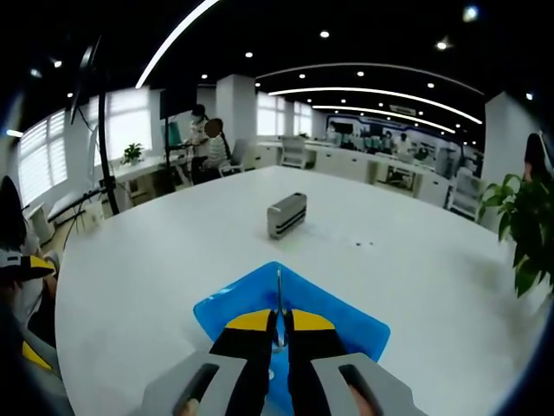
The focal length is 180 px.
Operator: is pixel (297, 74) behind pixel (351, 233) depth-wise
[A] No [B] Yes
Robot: B
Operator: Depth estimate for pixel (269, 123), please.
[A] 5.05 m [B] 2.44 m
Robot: A
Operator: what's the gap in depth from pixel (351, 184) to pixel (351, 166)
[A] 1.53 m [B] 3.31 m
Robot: A
